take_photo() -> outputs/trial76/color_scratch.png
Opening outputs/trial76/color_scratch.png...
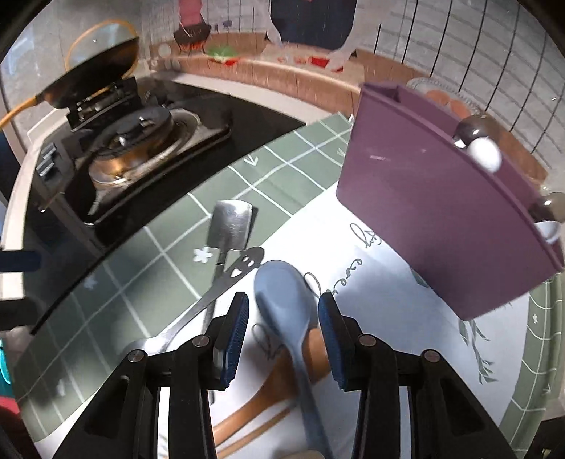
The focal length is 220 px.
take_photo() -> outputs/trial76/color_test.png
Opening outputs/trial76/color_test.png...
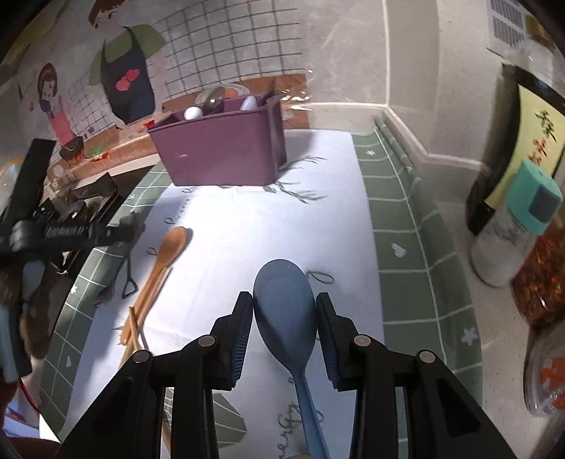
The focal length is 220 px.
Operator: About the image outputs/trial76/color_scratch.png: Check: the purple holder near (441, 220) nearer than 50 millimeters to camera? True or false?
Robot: False
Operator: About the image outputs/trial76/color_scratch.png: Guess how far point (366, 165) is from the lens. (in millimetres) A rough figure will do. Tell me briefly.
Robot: Approximately 150 millimeters.
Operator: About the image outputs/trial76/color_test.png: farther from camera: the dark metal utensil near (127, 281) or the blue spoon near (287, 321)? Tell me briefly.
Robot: The dark metal utensil lies farther out.
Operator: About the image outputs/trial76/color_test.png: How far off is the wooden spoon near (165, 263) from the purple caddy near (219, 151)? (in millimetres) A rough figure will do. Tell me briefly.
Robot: Estimated: 149 millimeters.
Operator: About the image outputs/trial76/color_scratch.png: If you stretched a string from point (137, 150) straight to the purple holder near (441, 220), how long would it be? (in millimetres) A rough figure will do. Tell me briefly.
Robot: Approximately 288 millimeters.
